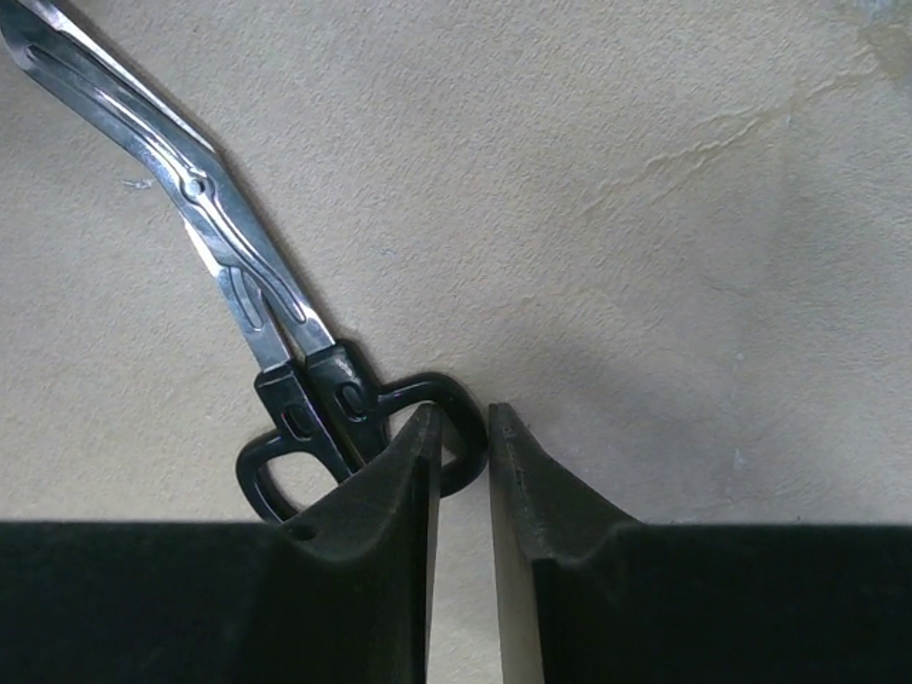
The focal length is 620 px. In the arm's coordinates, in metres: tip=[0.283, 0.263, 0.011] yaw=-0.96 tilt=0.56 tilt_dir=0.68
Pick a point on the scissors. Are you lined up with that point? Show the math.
Scissors: at (331, 405)
Spot straight below the gripper: (463, 414)
Offset right in the picture ≈ -0.032 m
Offset up in the picture ≈ 0.003 m
Picture right, in the arm's axes = (cos(yaw), sin(yaw)) = (cos(-0.96), sin(-0.96)) = (0.574, -0.819)
Picture up, in the arm's axes = (-sin(yaw), cos(yaw)) = (0.819, 0.574)
Move = offset right * picture right + offset up * picture up = -0.032 * (0.574, -0.819) + 0.003 * (0.819, 0.574) = (-0.016, 0.028) m
New position = tip + move = (0.283, 0.263) + (-0.016, 0.028) = (0.267, 0.291) m
Distance to move = sqrt((-0.016)^2 + 0.028^2) = 0.032 m
Lined up (within 0.02 m)? 0.032 >= 0.02, so no
